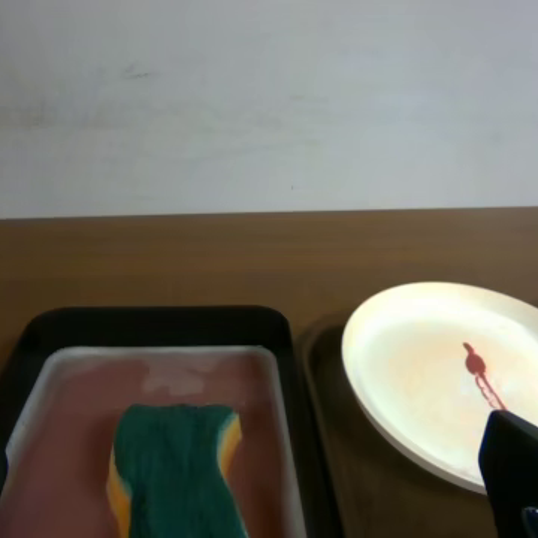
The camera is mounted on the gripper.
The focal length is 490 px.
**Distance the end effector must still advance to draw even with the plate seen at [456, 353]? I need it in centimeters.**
The plate seen at [456, 353]: 23.1 centimeters.

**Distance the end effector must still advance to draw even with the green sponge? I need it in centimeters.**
The green sponge: 12.7 centimeters.

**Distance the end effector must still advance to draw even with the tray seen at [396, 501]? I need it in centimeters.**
The tray seen at [396, 501]: 11.7 centimeters.

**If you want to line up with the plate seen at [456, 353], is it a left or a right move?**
The plate seen at [456, 353]? right.

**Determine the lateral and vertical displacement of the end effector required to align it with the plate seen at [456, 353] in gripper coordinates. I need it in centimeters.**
To center the plate seen at [456, 353] on the tool axis, the gripper moves 15.9 centimeters to the right and 14.6 centimeters down.

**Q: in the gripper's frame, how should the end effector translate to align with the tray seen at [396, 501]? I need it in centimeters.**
Just 8.5 centimeters to the right and 16.5 centimeters down.

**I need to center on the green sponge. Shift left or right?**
My answer: left.

